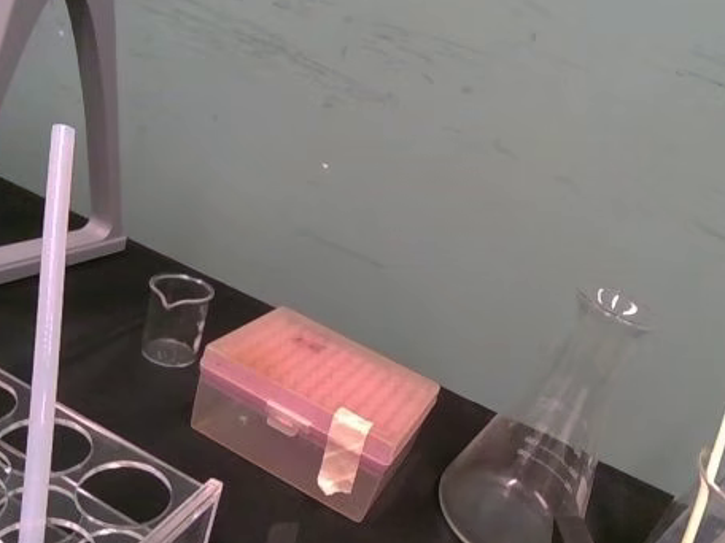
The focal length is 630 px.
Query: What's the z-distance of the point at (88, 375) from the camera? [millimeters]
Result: roughly 370 mm
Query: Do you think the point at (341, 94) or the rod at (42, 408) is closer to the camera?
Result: the rod at (42, 408)
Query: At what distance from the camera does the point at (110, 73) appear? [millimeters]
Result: roughly 447 mm
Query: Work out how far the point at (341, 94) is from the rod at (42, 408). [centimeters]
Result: roughly 60.6 cm
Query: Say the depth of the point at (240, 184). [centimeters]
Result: roughly 81.0 cm
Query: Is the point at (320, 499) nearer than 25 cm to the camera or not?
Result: no
